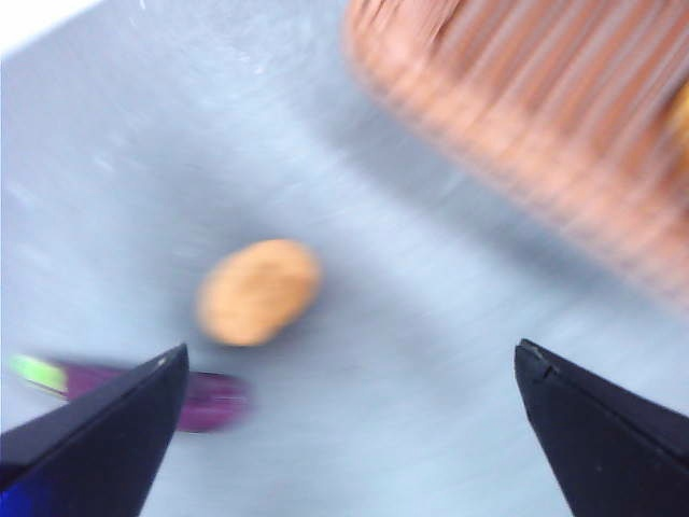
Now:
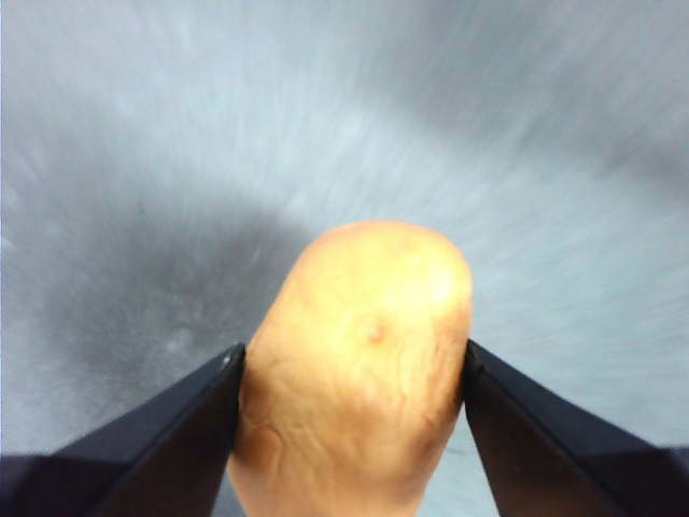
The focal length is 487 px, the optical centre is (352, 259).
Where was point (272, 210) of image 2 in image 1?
[282, 188]
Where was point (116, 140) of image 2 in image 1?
[200, 122]
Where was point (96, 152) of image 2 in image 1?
[185, 126]
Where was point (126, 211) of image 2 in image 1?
[190, 167]
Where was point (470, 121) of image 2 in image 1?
[435, 161]
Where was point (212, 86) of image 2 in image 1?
[272, 101]
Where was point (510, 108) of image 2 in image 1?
[465, 159]
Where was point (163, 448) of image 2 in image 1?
on the gripper
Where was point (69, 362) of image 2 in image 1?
[123, 249]
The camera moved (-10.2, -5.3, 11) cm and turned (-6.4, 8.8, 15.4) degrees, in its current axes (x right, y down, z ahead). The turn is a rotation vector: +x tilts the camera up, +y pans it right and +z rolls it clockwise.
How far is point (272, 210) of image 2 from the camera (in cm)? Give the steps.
Match in image 1: (282, 188)
Lens distortion: small
With the camera's turn undone = (282, 188) rotated by (6.4, -8.8, -15.4) degrees = (177, 161)
Disparity in x = 177 - 272 = -95 px
Pixels from centre = 177 - 352 = -175 px
Depth = (focal length * move right - pixels from centre * move ahead) / disparity = (487 * (-10.2) - (-175) * 11) / (-95) = (-4967.4 - (-1925)) / (-95) = -3042.4 / (-95) = 32.0 cm
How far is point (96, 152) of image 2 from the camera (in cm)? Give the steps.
Match in image 1: (185, 126)
Lens distortion: small
With the camera's turn undone = (185, 126) rotated by (6.4, -8.8, -15.4) degrees = (48, 120)
Disparity in x = 48 - 96 = -48 px
Pixels from centre = 48 - 352 = -304 px
Depth = (focal length * move right - pixels from centre * move ahead) / disparity = (487 * (-10.2) - (-304) * 11) / (-48) = (-4967.4 - (-3344)) / (-48) = -1623.4 / (-48) = 33.8 cm
